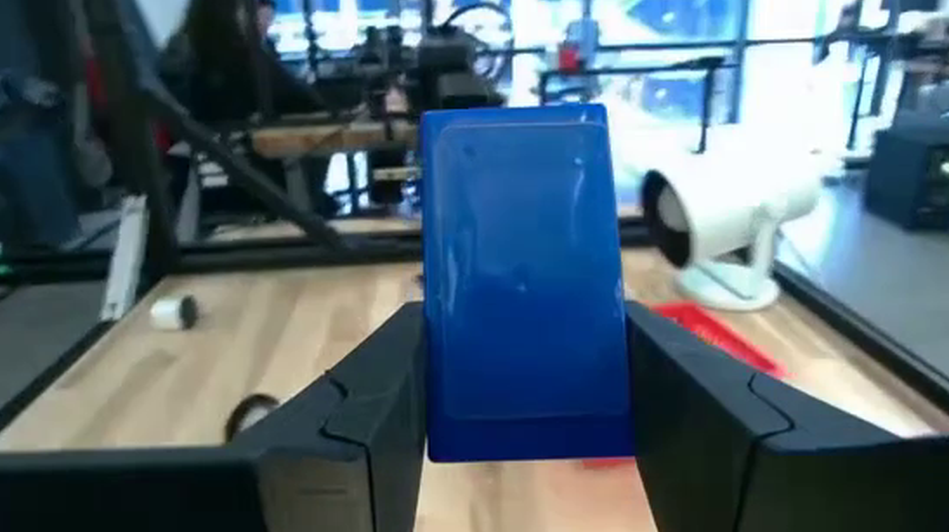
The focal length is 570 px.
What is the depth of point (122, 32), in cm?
61.3
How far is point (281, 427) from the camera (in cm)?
6.1
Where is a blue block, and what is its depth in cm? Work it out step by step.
Location: (524, 283)
Edges: (519, 108), (530, 459)
Size in pixels = sqrt((530 - 519)**2 + (459 - 108)**2) = 351 px
True size ~ 5.9 cm
Distance = focal length * true size / size in pixels = 570 * 5.9 / 351 = 9.6 cm
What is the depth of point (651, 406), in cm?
8.6
